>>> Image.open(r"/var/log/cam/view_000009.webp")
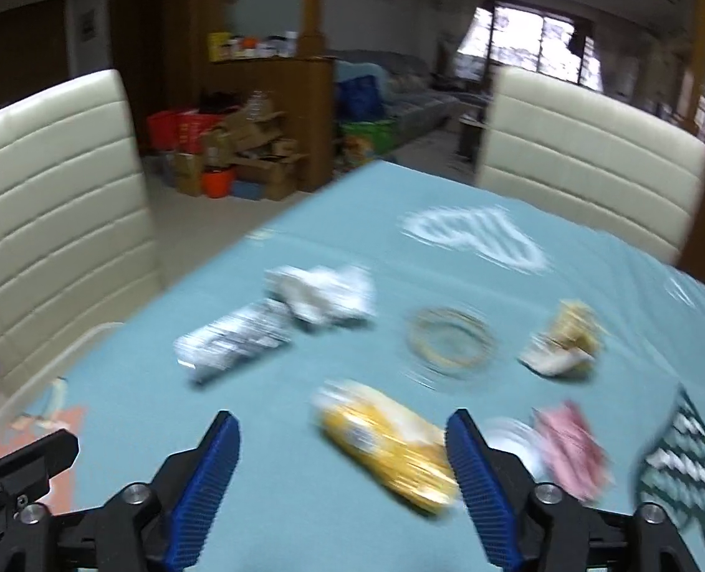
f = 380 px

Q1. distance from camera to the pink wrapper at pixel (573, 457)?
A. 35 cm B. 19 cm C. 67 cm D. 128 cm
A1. B

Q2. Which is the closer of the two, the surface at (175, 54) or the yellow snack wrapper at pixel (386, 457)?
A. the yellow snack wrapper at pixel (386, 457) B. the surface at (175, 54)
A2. A

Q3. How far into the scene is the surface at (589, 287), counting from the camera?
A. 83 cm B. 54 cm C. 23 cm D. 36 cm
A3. D

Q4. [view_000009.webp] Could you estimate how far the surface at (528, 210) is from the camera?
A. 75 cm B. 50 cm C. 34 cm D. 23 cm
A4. B

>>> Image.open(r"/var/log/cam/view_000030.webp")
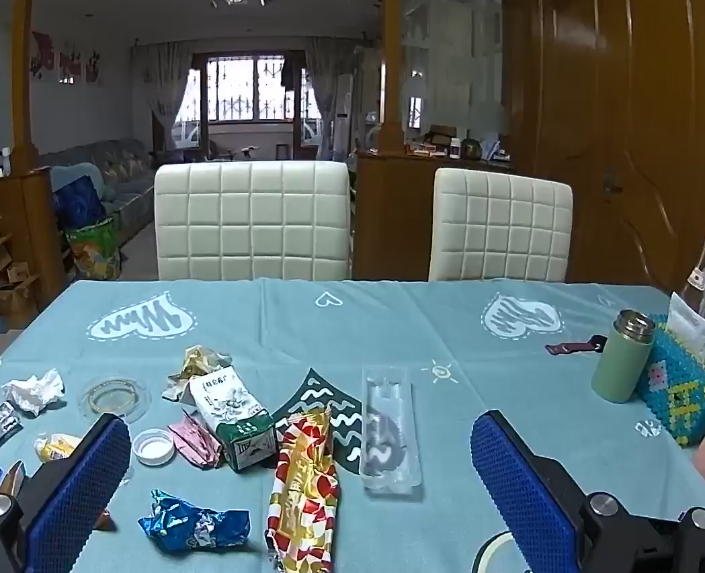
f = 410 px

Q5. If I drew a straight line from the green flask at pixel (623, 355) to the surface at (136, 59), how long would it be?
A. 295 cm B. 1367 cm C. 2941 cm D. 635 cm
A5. D

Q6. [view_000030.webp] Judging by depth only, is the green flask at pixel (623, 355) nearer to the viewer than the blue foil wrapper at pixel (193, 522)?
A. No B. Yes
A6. A

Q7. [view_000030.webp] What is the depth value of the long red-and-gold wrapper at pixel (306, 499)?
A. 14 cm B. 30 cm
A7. B

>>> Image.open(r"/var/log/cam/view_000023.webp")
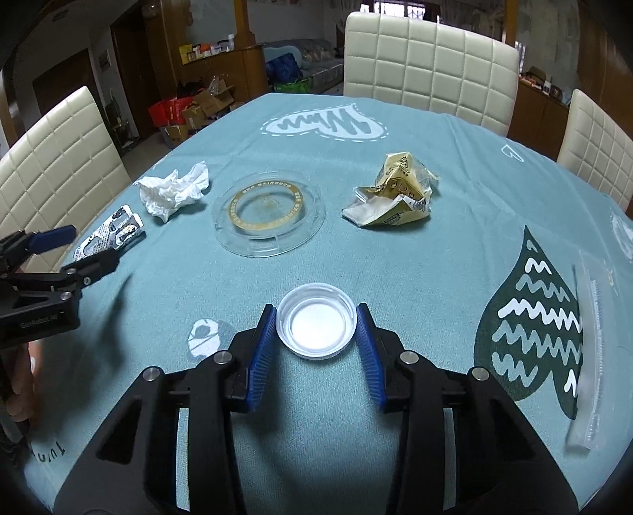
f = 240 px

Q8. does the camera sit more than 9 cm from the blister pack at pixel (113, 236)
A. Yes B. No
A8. A

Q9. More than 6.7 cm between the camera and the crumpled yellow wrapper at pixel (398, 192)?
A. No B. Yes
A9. B

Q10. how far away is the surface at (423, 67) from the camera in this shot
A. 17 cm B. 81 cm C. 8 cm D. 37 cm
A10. D

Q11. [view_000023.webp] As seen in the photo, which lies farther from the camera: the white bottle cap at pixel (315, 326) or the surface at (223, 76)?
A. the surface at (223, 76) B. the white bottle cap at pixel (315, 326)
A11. A

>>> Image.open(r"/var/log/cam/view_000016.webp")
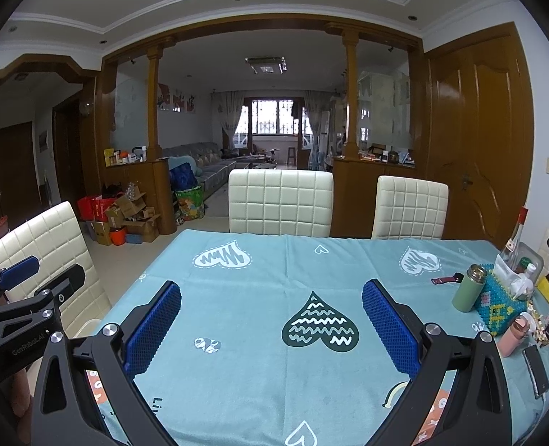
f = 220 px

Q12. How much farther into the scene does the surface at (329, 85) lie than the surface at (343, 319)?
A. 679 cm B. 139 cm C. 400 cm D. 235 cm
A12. C

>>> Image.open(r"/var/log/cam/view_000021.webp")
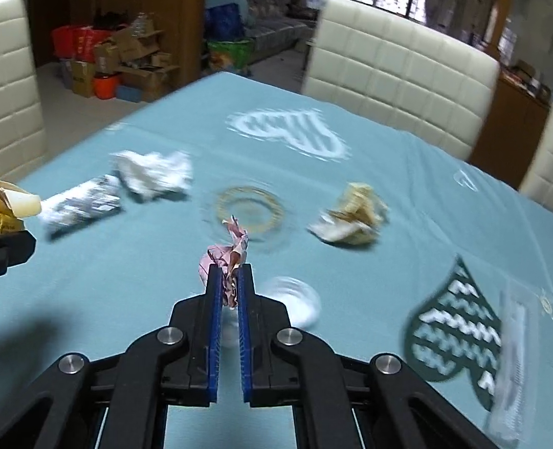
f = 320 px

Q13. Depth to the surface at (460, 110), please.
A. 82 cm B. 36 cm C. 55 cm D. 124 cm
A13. C

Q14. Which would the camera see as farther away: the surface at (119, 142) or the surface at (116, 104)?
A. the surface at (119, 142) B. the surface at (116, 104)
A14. B

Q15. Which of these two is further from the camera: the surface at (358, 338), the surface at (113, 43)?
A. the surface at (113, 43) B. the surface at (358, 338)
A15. A

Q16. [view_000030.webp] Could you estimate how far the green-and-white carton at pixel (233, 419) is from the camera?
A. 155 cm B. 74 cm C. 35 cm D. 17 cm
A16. C

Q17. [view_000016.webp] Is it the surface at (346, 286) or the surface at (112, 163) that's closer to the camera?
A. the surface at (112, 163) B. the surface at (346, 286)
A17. B

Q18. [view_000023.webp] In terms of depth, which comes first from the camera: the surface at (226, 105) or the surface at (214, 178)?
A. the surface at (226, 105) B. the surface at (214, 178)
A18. B

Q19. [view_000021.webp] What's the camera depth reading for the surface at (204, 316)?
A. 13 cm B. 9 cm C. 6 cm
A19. B

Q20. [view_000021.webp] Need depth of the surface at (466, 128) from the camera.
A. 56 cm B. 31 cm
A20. A

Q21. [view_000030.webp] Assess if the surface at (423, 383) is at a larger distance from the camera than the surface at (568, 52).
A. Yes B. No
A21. B

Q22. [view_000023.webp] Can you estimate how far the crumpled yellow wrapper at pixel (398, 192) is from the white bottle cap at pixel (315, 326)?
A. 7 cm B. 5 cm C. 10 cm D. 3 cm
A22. C

